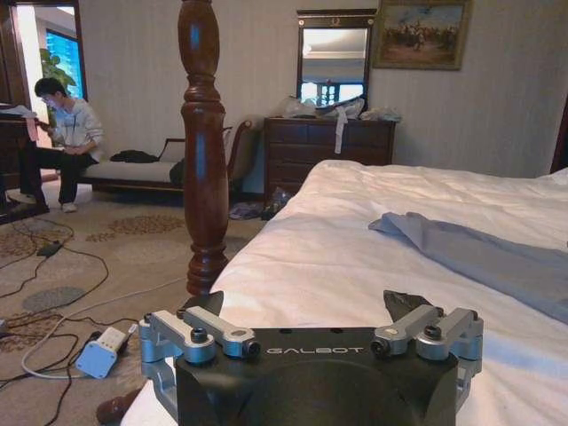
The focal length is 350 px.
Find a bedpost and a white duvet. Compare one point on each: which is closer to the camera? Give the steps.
Bedpost: pixel (206, 186), depth ≈ 73.2 cm
White duvet: pixel (316, 270), depth ≈ 39.4 cm
Compare the depths: 39.4 < 73.2
Closer: white duvet
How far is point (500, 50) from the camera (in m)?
3.206
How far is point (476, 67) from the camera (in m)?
3.267
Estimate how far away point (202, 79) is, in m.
0.691
